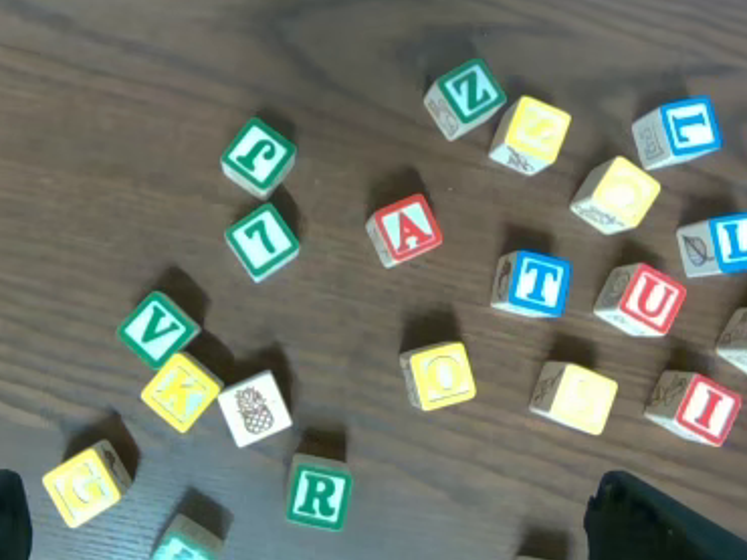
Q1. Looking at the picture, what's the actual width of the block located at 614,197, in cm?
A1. Approximately 3.6 centimeters.

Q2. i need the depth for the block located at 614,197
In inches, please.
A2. That's 14.1 inches.

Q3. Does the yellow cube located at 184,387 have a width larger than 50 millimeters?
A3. no

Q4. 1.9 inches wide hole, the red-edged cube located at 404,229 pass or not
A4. yes

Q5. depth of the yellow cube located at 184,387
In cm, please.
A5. I'd say 33.7 centimeters.

